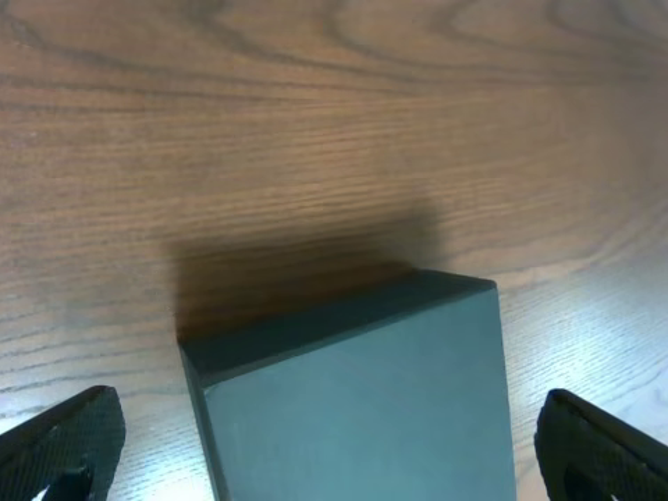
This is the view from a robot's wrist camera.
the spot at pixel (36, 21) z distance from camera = 25.0 cm.
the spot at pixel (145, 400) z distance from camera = 29.2 cm.
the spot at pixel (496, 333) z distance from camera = 30.9 cm.
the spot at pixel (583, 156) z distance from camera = 46.0 cm.
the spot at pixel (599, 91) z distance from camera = 46.2 cm.
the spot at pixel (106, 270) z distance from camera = 27.6 cm.
